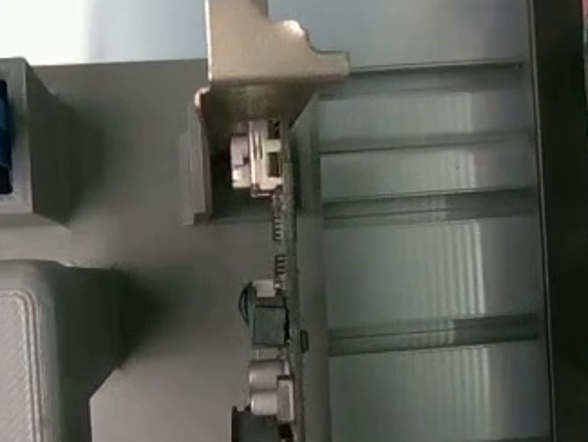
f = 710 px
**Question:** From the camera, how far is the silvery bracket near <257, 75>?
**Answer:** About 10.0 centimeters.

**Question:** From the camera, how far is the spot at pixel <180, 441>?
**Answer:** About 20.9 centimeters.

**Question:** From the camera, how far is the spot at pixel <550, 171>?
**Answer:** About 21.7 centimeters.

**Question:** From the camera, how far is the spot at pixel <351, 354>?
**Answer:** About 22.4 centimeters.

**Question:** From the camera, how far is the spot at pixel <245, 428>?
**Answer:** About 14.9 centimeters.

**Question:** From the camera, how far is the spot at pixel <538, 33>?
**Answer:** About 22.0 centimeters.

